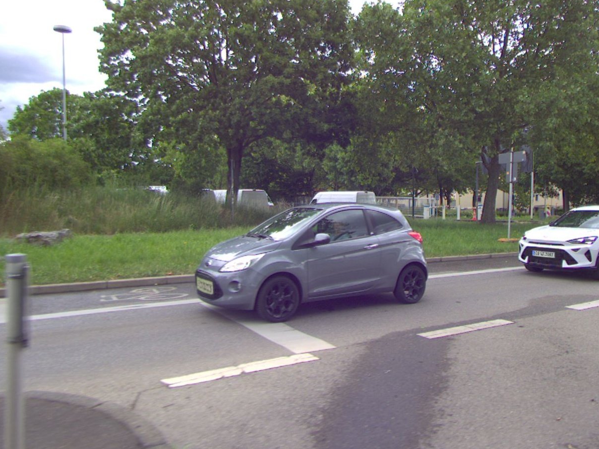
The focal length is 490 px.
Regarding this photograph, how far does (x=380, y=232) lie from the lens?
7.23 meters

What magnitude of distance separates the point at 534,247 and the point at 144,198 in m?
14.4

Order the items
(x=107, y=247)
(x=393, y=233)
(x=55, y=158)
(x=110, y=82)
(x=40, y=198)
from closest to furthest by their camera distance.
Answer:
(x=393, y=233), (x=107, y=247), (x=40, y=198), (x=55, y=158), (x=110, y=82)

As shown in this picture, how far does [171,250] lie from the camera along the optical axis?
33.6ft

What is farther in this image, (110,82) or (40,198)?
(110,82)

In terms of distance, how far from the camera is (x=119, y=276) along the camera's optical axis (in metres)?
8.66

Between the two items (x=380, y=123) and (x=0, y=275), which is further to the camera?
(x=380, y=123)

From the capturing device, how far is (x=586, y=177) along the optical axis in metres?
43.5

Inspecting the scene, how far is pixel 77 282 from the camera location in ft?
27.1

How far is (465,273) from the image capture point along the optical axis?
10.0 metres

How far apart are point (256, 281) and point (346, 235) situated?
5.02 ft

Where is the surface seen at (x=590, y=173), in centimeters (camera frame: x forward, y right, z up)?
(3974, 2432, 408)

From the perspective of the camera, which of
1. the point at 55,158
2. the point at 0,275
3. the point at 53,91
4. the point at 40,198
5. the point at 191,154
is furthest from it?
the point at 191,154

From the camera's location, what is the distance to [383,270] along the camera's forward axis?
23.6 ft

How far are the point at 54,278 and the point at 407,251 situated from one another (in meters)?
5.75

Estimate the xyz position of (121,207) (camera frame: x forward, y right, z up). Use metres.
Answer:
(17.92, -6.38, 0.59)

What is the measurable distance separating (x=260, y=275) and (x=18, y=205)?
12278 mm

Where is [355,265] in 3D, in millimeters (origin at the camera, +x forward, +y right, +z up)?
(6888, 792, -548)

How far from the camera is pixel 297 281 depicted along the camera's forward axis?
6.48 m

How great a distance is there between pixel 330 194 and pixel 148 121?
1523 cm

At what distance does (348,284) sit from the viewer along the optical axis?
6.88 meters

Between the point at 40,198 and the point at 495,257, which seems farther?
the point at 40,198

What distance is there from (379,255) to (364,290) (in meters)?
0.93
